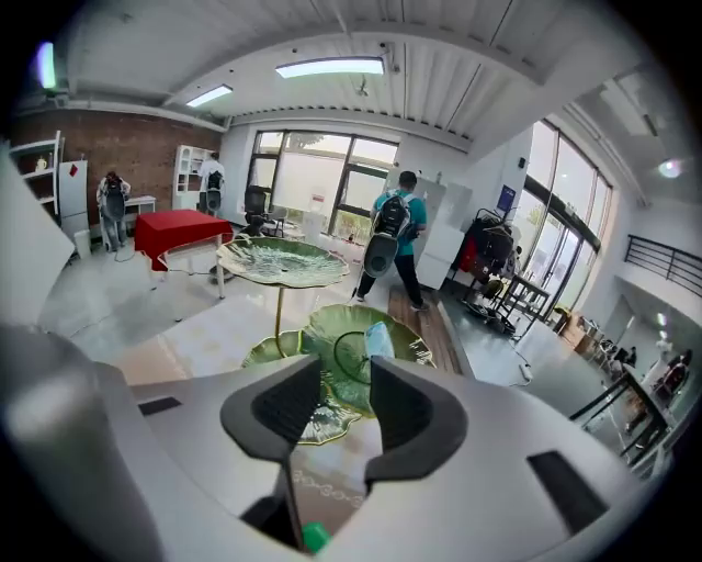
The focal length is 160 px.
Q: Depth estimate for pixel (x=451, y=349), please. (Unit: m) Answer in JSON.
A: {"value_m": 1.40}
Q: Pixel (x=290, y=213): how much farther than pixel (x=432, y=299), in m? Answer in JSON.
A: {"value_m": 1.31}
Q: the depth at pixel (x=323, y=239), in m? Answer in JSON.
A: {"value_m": 3.24}
